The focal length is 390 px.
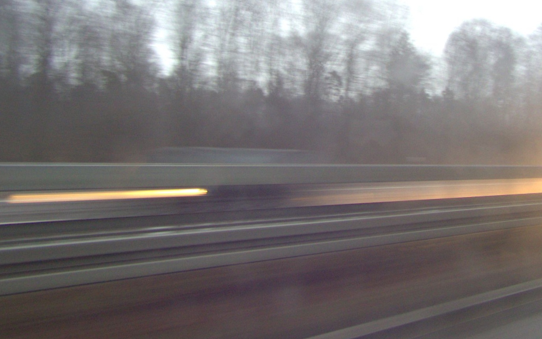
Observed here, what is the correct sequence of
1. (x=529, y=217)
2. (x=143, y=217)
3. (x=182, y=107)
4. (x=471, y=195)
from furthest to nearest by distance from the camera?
(x=182, y=107) → (x=471, y=195) → (x=529, y=217) → (x=143, y=217)

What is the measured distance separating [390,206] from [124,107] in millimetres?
30511

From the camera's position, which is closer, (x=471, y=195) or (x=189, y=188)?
(x=189, y=188)

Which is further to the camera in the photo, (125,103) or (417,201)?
(125,103)

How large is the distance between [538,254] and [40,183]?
5668 mm

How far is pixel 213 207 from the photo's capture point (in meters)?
3.68

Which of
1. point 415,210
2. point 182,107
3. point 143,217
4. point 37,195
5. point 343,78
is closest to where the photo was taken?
point 37,195

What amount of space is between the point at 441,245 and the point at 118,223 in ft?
13.7

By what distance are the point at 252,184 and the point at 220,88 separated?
179 ft

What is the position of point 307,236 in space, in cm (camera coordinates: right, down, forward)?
(36, 62, 378)

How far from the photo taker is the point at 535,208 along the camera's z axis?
5379 millimetres

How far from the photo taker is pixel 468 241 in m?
5.76

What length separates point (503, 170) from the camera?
538cm

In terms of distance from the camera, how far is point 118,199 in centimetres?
320

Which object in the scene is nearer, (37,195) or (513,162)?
(37,195)

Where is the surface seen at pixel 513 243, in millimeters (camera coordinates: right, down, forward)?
(3625, 1067, 5514)

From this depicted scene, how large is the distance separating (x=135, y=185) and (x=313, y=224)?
1.65 m

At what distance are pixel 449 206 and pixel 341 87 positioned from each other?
46181mm

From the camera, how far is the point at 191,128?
3.37 m

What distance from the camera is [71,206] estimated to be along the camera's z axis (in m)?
3.26

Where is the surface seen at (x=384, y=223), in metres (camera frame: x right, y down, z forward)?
(1.25, 0.57, 4.16)

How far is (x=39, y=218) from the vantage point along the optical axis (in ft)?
10.8

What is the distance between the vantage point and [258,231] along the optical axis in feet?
11.4
